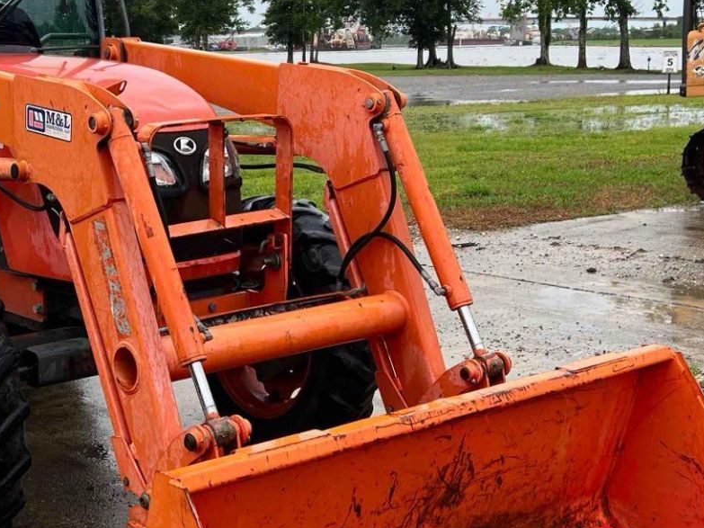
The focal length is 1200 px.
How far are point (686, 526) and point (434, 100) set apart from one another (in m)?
27.9

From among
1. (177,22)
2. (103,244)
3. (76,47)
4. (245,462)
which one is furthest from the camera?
(177,22)

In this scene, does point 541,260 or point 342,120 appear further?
point 541,260

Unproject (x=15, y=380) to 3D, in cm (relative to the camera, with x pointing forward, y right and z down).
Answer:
(355, -102, 36)

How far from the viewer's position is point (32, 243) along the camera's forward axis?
3.97 m

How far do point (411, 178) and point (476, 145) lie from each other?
14.2 m

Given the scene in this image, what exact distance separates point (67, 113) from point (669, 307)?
519 cm

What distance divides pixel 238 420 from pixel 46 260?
3.68 feet

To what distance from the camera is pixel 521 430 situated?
3558 millimetres

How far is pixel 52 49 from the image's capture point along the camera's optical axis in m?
4.74

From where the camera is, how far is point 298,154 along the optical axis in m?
4.38

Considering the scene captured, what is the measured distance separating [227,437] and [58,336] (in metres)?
1.20

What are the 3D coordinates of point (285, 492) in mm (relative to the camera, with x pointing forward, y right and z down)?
(3016, -169, 569)

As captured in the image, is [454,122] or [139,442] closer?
[139,442]

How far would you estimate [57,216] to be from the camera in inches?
148

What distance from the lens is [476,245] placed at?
992 cm

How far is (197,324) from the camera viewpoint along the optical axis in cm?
331

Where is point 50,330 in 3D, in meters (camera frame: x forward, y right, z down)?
(4.15, -1.06, 0.24)

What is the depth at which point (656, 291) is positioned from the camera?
824cm

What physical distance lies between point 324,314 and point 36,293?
44.9 inches

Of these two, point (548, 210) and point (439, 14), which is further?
point (439, 14)

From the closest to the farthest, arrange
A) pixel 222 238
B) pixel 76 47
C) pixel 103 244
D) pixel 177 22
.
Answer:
pixel 103 244
pixel 222 238
pixel 76 47
pixel 177 22

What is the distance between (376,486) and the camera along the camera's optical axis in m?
3.23
